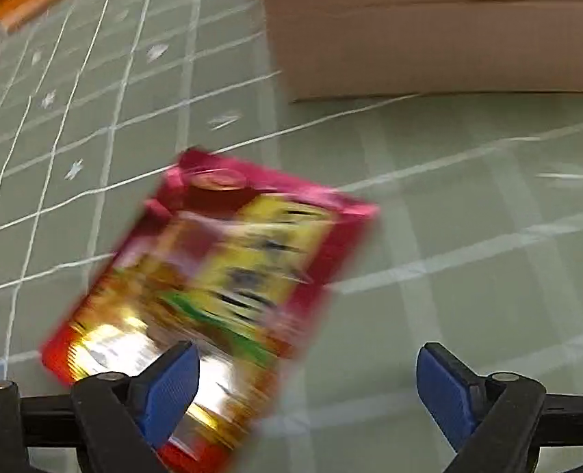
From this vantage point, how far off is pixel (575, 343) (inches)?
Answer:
Roughly 5.9 inches
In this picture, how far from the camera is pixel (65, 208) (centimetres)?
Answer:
Roughly 27.2 centimetres
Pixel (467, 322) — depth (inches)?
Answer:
Roughly 6.6 inches
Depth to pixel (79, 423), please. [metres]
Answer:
Roughly 0.076 metres
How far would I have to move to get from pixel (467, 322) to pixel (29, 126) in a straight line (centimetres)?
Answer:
Roughly 33.2 centimetres
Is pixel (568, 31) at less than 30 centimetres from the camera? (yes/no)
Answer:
Yes
